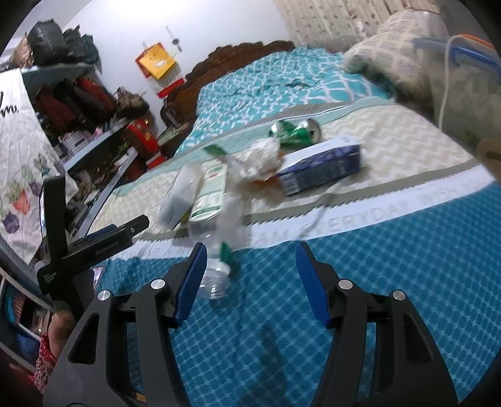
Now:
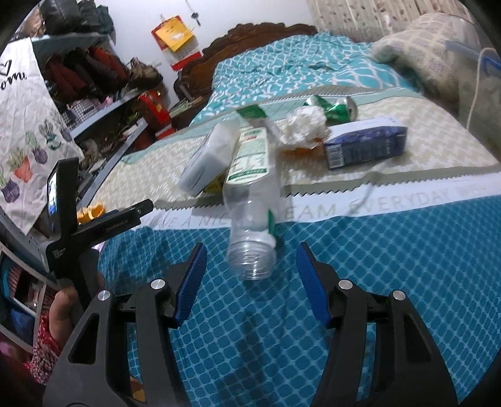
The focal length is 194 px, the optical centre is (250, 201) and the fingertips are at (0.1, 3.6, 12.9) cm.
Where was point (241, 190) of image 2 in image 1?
[200, 226]
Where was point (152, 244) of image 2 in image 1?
[140, 272]
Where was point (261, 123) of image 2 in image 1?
[224, 159]
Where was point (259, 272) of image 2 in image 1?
[215, 293]
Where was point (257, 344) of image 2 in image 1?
[220, 350]
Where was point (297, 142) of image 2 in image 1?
[251, 176]
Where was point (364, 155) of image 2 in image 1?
[318, 179]
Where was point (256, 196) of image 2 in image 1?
[211, 231]
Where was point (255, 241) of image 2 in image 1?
[212, 269]
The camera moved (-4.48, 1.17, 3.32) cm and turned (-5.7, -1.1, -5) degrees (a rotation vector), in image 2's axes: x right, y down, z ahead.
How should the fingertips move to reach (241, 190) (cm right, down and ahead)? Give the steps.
Same point in image 1: (200, 226)
Lens distortion: small
With the camera's turn undone = (200, 226) rotated by (5.7, 1.1, 5) degrees = (203, 202)
Disparity in x = 203 - 241 = -38 px
Pixels from centre = 203 - 250 = -47 px
Depth = (focal length * move right - pixels from centre * move ahead) / disparity = (194 * (-4.48) - (-47) * 3.32) / (-38) = (-869.12 - (-156.04)) / (-38) = -713.08 / (-38) = 18.8 cm
Right of the camera = (x - centre x) * depth / focal length = (241 - 250) * 18.8 / 194 = -0.9 cm
Down from the camera = (y - centre y) * depth / focal length = (190 - 201) * 18.8 / 194 = -1.1 cm
From the fingertips = (right, down, depth) - fingertips = (-0.9, -1.1, 18.8) - (0.1, 3.6, 12.9) = (-1.0, -4.7, 5.9) cm
If I closed now, would that point be between the fingertips? no
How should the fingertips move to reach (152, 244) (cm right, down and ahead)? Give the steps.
Same point in image 1: (140, 272)
Lens distortion: too large to triangulate
Depth ~ 26.2 cm
Right of the camera ~ -14.9 cm
Down from the camera ~ 6.6 cm
From the fingertips = (right, down, depth) - fingertips = (-14.9, 6.6, 26.2) - (0.1, 3.6, 12.9) = (-15.0, 3.0, 13.3) cm
If I closed now, would that point be between the fingertips? no
